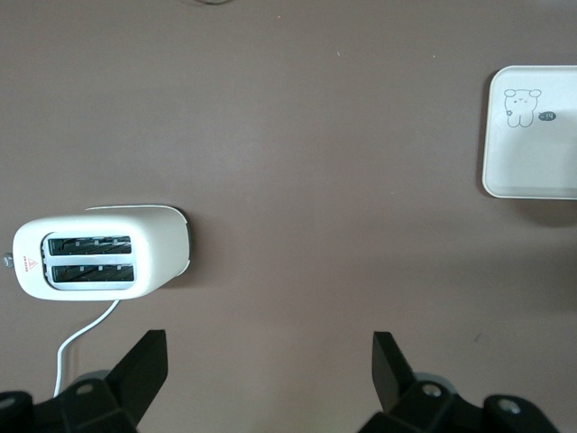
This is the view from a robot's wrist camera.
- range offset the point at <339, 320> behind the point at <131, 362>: 538 mm.
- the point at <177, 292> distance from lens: 678 mm.
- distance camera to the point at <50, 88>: 646 mm.
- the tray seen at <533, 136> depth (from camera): 593 mm.
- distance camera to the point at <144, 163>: 651 mm.
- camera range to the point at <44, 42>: 637 mm.
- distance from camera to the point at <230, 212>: 651 mm.
